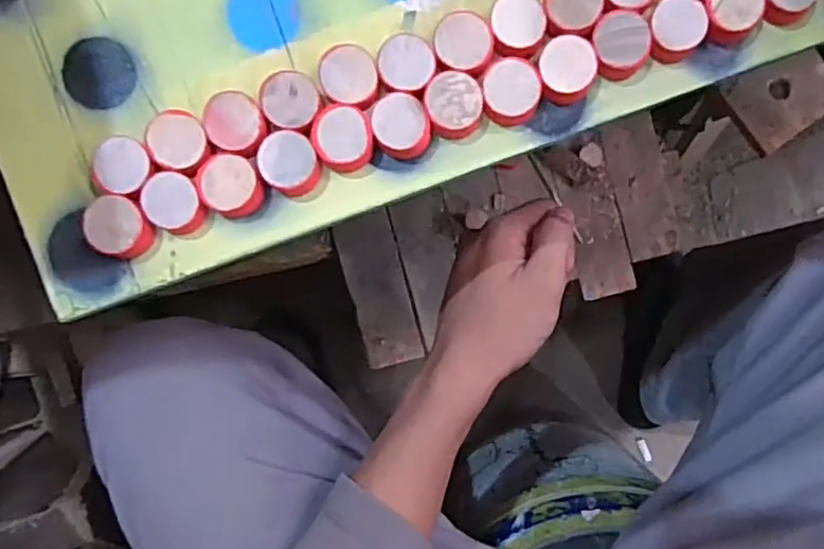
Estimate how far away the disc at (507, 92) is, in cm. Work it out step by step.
Edges: (510, 57), (510, 127)
Physical size: about 2.7 cm
Size in the image = 127 - 57 = 70 px
Focal length: about 640 px
Distance = focal length * physical size / size in the image = 640 * 2.7 / 70 = 24.7 cm
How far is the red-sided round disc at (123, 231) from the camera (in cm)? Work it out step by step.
Edges: (82, 232), (155, 232)
Physical size: about 2.8 cm
Size in the image = 155 - 82 = 73 px
Distance = focal length * physical size / size in the image = 640 * 2.8 / 73 = 24.5 cm
